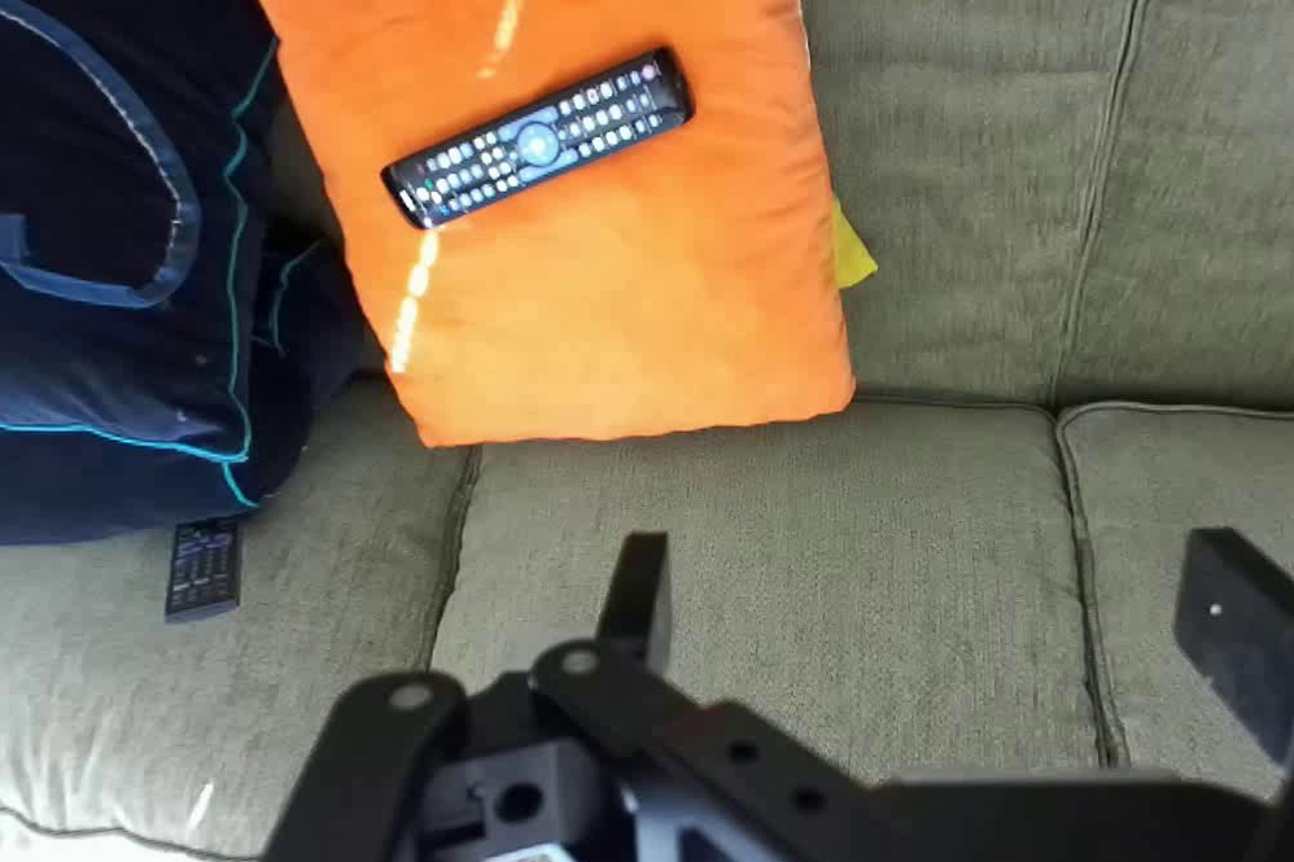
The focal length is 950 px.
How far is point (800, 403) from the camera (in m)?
0.79
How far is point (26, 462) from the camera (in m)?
0.73
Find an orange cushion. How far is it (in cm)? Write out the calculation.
Position in the image: (610, 310)
Opposite edges: (337, 213), (826, 163)
Size in pixels = √((826 - 337)² + (213 - 163)²) = 492 px
Real size ≈ 36.0 cm
Depth = focal length × real size / size in pixels = 950 × 36.0 / 492 = 69.5 cm
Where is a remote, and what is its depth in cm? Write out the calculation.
Position in the image: (626, 103)
Opposite edges: (395, 201), (685, 80)
Size in pixels = √((685 - 395)² + (201 - 80)²) = 314 px
Real size ≈ 21.0 cm
Depth = focal length × real size / size in pixels = 950 × 21.0 / 314 = 63.5 cm
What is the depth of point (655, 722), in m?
0.10
